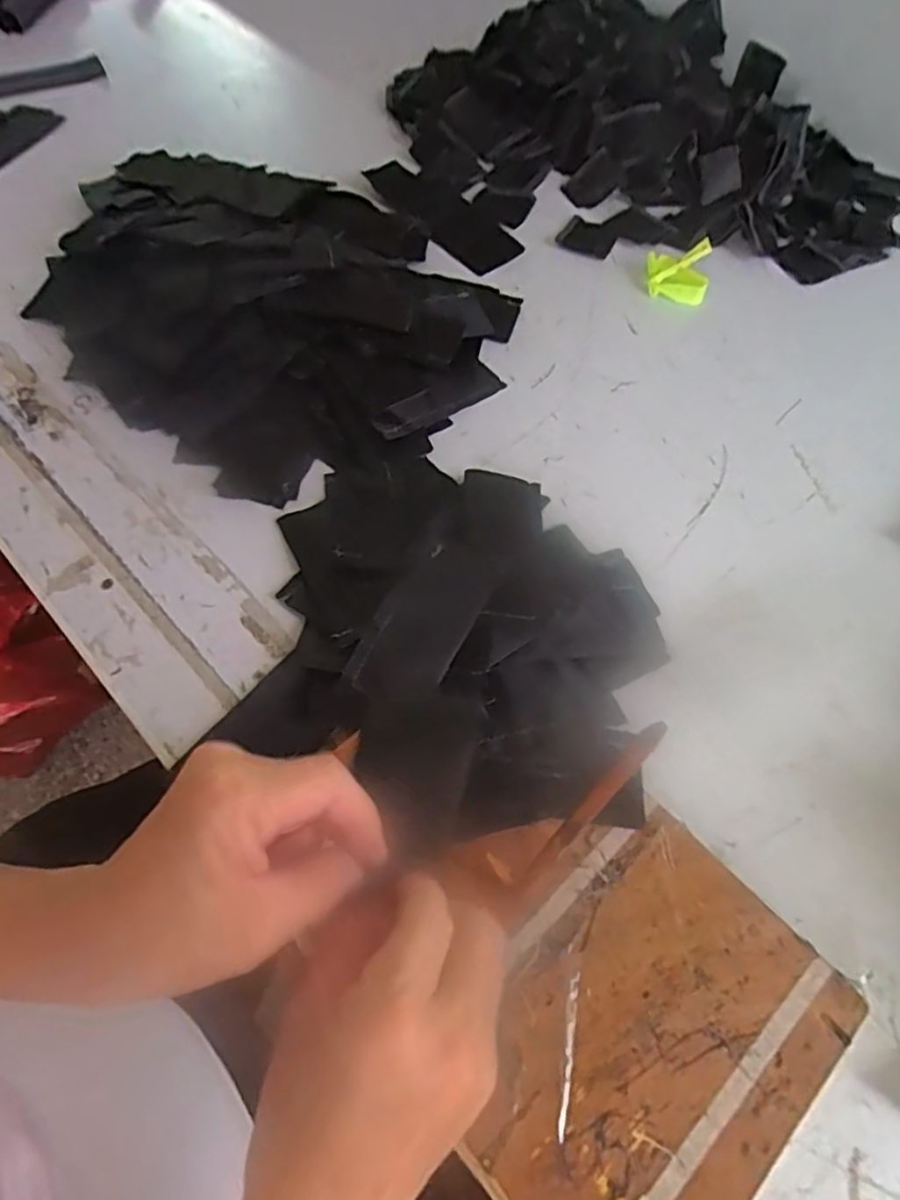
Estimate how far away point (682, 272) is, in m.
0.560
